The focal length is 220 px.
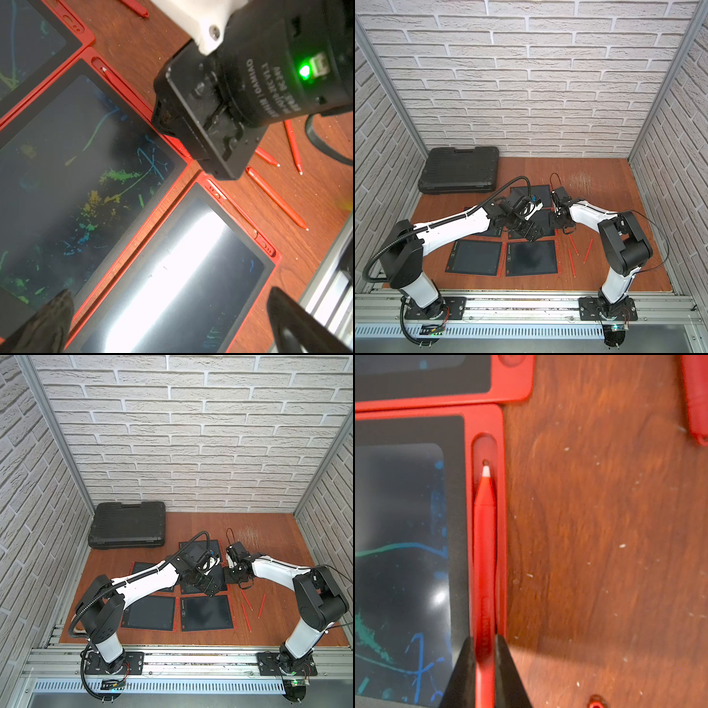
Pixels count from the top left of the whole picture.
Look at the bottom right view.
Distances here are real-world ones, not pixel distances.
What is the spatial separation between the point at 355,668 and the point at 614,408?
0.162 metres

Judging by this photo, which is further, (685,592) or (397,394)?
(685,592)

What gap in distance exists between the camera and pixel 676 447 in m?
0.088

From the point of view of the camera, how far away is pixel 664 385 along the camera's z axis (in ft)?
0.275

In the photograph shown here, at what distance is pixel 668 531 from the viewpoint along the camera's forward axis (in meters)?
0.094

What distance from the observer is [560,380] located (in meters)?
0.081

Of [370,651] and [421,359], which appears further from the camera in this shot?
[370,651]

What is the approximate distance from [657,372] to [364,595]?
5.68 inches

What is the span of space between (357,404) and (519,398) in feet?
0.215

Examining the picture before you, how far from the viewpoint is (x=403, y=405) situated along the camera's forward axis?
78 millimetres

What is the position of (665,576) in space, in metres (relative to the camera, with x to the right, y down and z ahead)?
(0.050, 0.016, 0.098)

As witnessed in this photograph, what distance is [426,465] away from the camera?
83mm

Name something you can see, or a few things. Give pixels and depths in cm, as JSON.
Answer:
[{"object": "red stylus", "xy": [484, 552], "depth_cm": 8.8}]

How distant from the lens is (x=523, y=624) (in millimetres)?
101

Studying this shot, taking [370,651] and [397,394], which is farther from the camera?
[370,651]

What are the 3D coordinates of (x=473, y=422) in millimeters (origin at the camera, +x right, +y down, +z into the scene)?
(-22, -39, 81)

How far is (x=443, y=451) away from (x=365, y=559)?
0.059 m

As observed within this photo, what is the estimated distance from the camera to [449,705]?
0.058m
